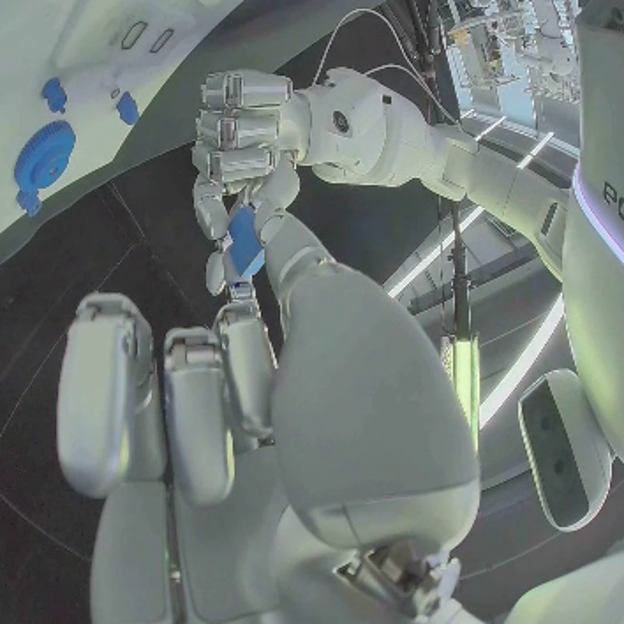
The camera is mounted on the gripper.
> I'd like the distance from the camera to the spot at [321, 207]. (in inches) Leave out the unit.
40.9
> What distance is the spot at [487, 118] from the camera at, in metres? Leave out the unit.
3.103
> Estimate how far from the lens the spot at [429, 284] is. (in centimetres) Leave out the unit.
303.2
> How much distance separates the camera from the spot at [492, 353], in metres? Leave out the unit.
2.341
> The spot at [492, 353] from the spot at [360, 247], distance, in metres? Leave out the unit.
2.295
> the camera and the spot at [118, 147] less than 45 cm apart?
Yes
